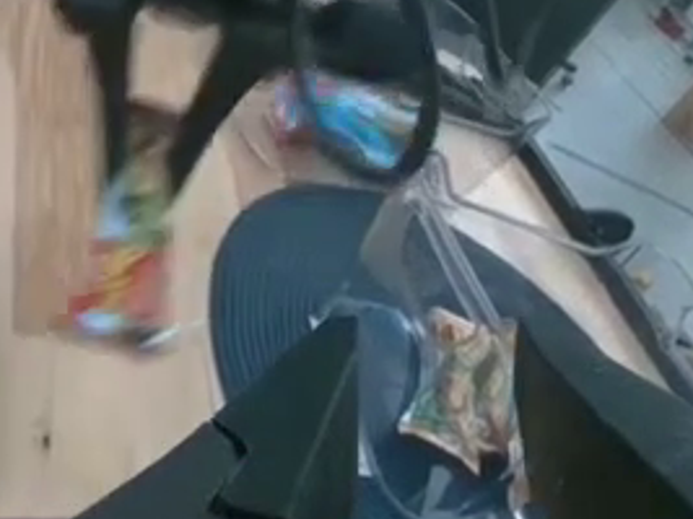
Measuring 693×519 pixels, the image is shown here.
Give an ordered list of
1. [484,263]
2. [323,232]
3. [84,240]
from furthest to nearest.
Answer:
[484,263] > [323,232] > [84,240]

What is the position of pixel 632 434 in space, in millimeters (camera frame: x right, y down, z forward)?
(25, 15, 73)

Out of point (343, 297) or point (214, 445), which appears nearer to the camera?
point (214, 445)

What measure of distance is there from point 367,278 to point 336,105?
15.7cm

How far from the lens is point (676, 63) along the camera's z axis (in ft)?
15.64

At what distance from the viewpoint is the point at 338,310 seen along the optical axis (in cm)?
48.9

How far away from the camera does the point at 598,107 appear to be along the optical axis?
5.00m

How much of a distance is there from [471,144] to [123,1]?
0.56m

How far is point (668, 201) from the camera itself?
15.120 feet

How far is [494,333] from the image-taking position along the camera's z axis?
0.53m

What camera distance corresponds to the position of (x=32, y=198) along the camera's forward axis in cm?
40.5

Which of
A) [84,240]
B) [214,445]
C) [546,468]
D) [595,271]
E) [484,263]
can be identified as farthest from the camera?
[595,271]

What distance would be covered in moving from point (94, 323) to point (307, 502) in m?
0.32

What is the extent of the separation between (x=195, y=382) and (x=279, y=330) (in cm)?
7.1

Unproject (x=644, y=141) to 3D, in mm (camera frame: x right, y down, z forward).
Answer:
(1745, -690, 4853)

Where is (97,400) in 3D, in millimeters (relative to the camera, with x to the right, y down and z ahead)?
(-100, 57, 345)

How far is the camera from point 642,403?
80mm

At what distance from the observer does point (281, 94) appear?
2.035 feet

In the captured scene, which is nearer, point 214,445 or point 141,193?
point 214,445

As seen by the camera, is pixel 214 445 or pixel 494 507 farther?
pixel 494 507

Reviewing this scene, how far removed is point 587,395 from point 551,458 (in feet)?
0.04

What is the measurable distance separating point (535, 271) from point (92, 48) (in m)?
0.49

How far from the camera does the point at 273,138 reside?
1.952 ft
